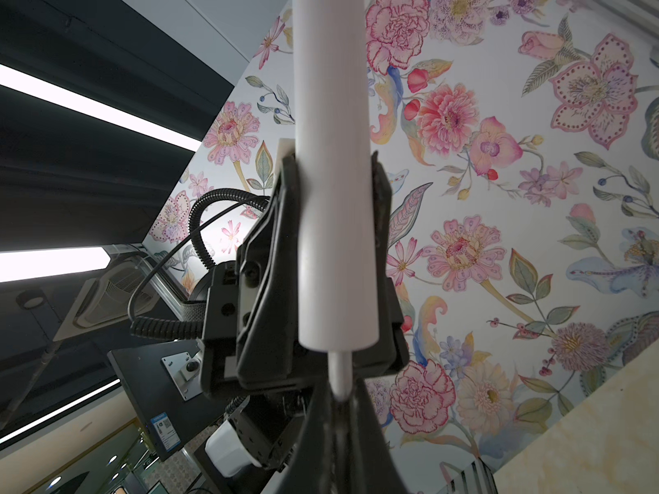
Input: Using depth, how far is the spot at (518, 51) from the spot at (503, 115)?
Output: Approx. 11.3 cm
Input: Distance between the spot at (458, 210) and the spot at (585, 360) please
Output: Approx. 34.3 cm
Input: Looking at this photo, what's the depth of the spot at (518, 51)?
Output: Approx. 50.3 cm
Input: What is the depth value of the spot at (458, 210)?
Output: Approx. 55.6 cm
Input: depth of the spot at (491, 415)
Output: Approx. 55.4 cm
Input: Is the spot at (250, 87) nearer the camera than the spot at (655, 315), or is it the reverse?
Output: The spot at (655, 315)
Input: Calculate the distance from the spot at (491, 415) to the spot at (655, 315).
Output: Approx. 33.0 cm
